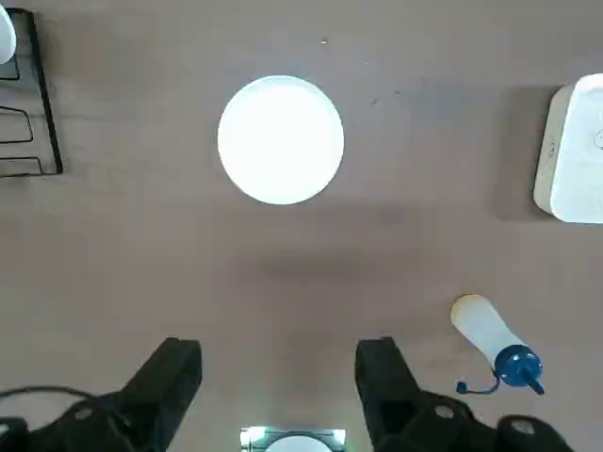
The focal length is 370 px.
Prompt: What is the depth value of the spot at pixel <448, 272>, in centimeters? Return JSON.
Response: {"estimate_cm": 60.3}

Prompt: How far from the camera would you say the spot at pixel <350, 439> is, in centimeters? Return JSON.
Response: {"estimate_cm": 69.1}

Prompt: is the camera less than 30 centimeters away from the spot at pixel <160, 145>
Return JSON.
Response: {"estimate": false}

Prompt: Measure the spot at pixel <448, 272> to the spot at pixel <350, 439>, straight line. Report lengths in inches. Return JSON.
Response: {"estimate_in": 14.7}

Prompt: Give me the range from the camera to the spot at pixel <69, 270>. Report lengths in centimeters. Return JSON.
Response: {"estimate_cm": 60.9}

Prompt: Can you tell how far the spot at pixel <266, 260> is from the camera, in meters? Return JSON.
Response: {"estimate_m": 0.601}

